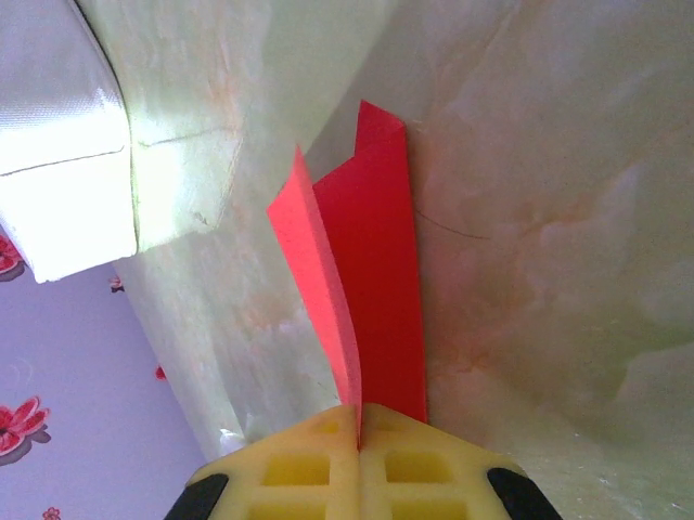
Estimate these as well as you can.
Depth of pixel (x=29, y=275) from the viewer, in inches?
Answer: about 26.9 inches
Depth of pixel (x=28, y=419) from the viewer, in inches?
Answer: about 24.5 inches
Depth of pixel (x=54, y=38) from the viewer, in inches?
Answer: about 10.2 inches
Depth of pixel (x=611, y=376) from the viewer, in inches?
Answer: about 3.2 inches
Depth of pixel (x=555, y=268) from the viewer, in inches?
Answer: about 3.2 inches
